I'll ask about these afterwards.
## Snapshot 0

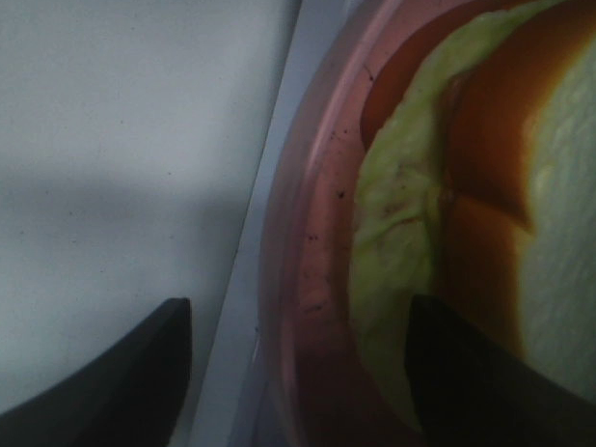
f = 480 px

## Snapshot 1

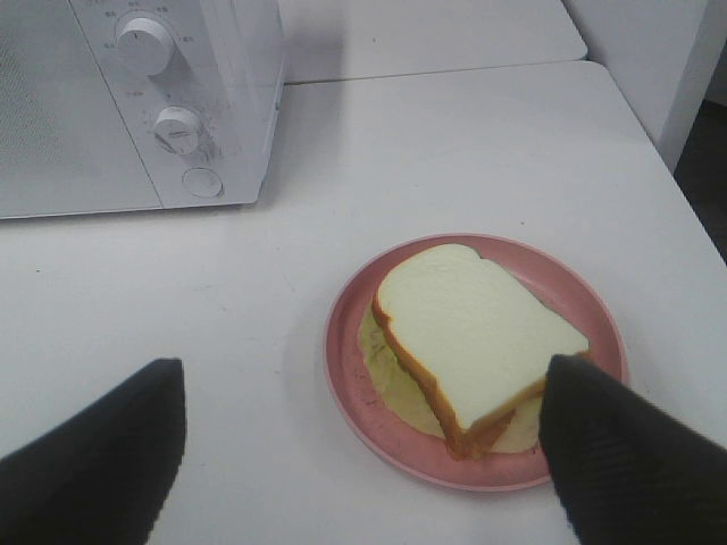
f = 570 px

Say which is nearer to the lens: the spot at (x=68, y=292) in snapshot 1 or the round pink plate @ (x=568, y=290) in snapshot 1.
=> The round pink plate @ (x=568, y=290) in snapshot 1.
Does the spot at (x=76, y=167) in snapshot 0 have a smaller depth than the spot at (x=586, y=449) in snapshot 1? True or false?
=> False.
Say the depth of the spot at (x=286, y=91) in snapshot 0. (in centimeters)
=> About 16.4 centimeters.
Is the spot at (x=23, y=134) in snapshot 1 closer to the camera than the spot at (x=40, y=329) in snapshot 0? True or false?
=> False.
